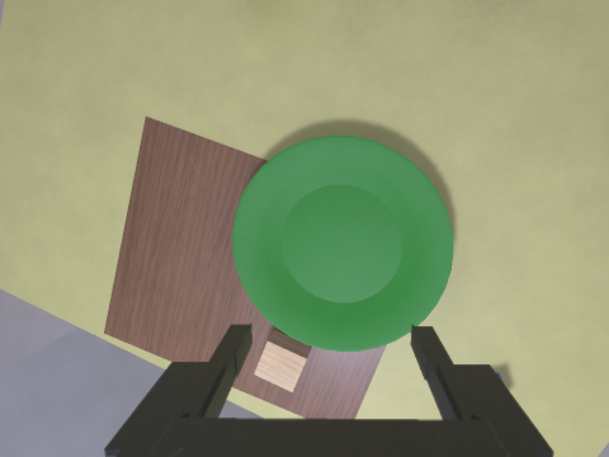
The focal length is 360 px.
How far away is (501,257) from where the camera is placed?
1.203 feet

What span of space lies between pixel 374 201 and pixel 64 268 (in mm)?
418

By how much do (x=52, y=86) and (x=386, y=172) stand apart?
404 mm

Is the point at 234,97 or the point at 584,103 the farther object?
the point at 234,97

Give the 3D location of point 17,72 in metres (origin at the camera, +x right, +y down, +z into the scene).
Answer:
(-0.338, -0.184, 0.460)

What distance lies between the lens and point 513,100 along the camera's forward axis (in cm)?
33.4

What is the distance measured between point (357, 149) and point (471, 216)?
0.140m

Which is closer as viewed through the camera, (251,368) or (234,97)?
(234,97)

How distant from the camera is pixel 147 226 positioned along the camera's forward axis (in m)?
0.461

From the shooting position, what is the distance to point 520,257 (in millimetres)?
362

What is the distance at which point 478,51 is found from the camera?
333 millimetres

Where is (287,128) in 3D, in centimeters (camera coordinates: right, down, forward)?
(-1.7, -10.8, 39.5)

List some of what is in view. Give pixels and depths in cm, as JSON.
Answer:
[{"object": "plate", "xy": [343, 243], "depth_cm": 40.1}, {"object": "block", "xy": [282, 361], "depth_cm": 42.5}]

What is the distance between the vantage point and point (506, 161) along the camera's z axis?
1.138 ft

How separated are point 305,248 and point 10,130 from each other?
39.5cm

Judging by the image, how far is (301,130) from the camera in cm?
39.1

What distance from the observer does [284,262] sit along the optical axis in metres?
0.423
